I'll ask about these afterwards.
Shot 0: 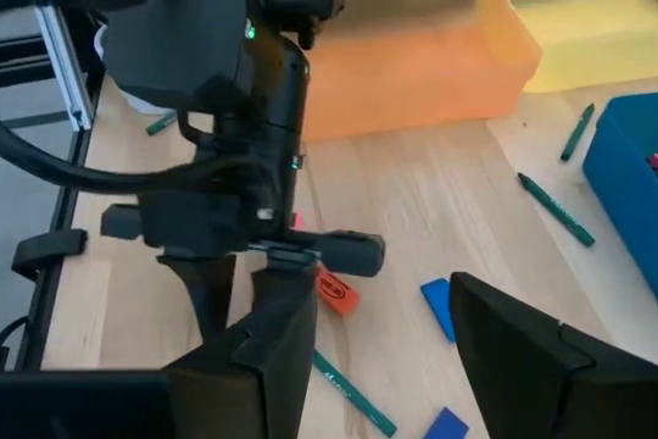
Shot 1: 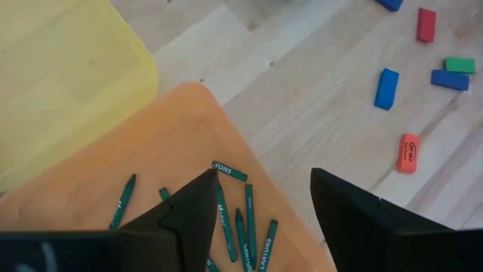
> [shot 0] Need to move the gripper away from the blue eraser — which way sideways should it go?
Left.
